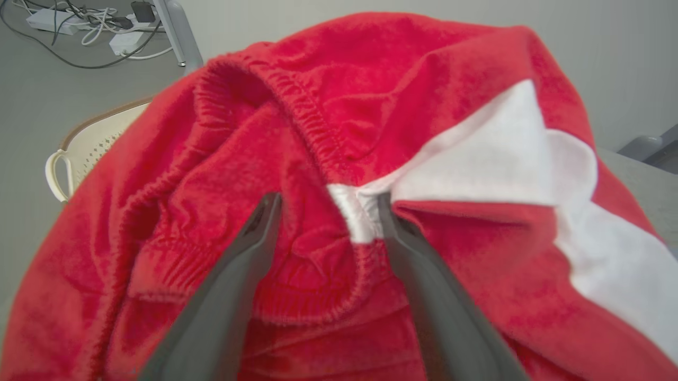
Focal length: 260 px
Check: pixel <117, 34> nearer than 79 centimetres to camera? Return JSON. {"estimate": false}
